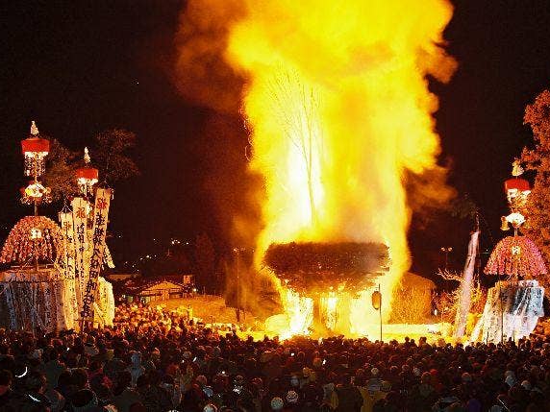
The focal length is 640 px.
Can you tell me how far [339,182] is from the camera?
24414 millimetres

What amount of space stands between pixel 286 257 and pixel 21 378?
12.2 meters

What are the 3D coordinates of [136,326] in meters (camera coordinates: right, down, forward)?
(-4.12, 3.56, 18.84)

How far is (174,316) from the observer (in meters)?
22.2

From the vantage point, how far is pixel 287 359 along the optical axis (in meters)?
11.5

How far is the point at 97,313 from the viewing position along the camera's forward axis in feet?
66.2

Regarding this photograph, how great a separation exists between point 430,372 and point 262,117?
62.4ft

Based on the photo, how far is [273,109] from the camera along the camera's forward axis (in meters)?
26.2

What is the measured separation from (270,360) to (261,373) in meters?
0.50

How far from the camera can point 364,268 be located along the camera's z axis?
20.7 metres

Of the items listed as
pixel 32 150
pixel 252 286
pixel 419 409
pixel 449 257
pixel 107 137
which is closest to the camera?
pixel 419 409

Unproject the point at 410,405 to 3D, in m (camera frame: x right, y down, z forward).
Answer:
(1.94, 2.87, 9.17)

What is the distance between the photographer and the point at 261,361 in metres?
11.7

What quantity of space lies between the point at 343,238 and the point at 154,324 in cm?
686

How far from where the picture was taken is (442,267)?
40.0 meters

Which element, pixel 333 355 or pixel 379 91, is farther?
pixel 379 91

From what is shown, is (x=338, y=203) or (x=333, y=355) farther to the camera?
(x=338, y=203)

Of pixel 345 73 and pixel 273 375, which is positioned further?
pixel 345 73

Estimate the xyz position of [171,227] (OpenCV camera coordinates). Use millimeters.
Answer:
(-9976, 2041, 61381)

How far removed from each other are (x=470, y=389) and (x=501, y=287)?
10435 millimetres

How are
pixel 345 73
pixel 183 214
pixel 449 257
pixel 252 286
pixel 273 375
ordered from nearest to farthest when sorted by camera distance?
pixel 273 375 → pixel 345 73 → pixel 252 286 → pixel 449 257 → pixel 183 214

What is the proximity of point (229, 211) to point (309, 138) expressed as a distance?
27723 millimetres

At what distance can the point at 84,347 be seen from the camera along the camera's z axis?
470 inches
